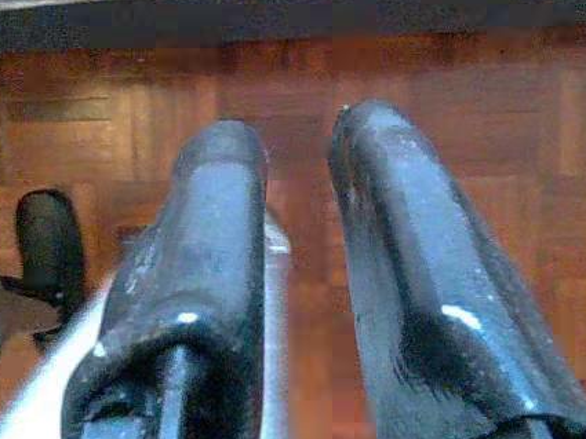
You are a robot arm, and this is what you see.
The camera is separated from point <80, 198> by 68.8cm.
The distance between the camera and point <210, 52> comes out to 67.0cm.
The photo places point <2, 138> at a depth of 67.3cm.
